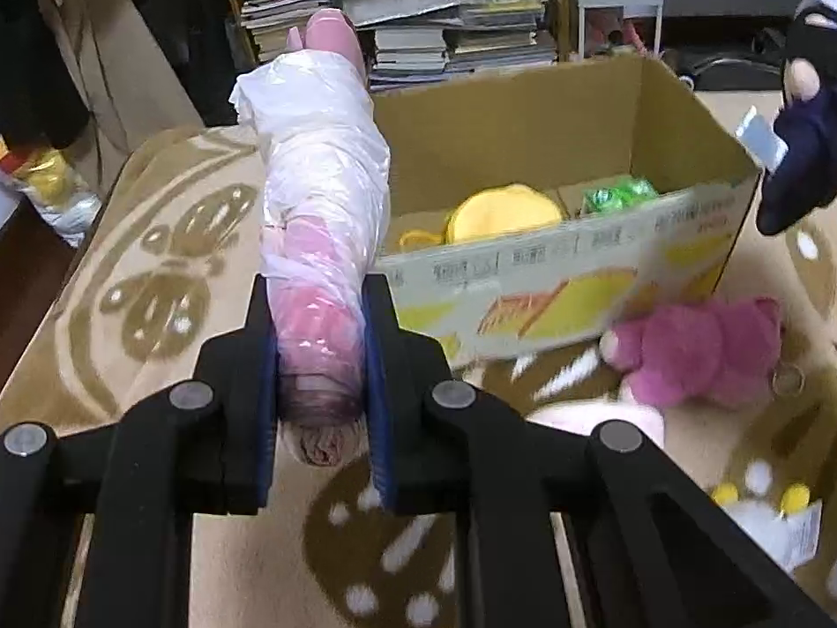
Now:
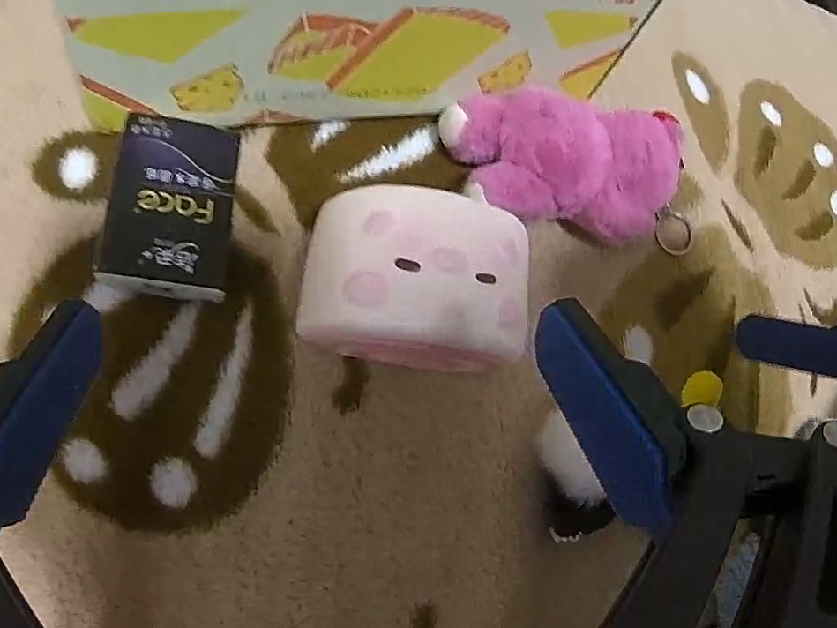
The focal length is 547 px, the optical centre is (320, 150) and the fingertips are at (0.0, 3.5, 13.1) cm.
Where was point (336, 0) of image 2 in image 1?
[518, 285]
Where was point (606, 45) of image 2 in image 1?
[713, 258]
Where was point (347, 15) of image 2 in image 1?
[526, 292]
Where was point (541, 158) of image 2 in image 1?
[670, 361]
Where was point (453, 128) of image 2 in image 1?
[610, 347]
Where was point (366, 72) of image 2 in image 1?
[543, 322]
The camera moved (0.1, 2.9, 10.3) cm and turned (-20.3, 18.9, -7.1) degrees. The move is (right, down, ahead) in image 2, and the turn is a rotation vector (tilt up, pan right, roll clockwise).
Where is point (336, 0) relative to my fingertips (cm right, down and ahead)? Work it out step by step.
Same point in image 1: (518, 285)
Lens distortion: too large to triangulate
Estimated depth ~ 17.6 cm
Right of the camera ~ 0.5 cm
Down from the camera ~ -5.0 cm
From the fingertips = (right, down, depth) - fingertips = (0.5, -5.0, 17.6) - (0.0, 3.5, 13.1) = (0.5, -8.5, 4.5) cm
If I closed now, would that point be between the fingertips? no
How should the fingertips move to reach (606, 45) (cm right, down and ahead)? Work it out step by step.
Same point in image 1: (713, 258)
Lens distortion: too large to triangulate
Estimated depth ~ 22.1 cm
Right of the camera ~ 13.0 cm
Down from the camera ~ -4.8 cm
From the fingertips = (right, down, depth) - fingertips = (13.0, -4.8, 22.1) - (0.0, 3.5, 13.1) = (13.0, -8.3, 9.0) cm
If I closed now, would that point be between the fingertips? no
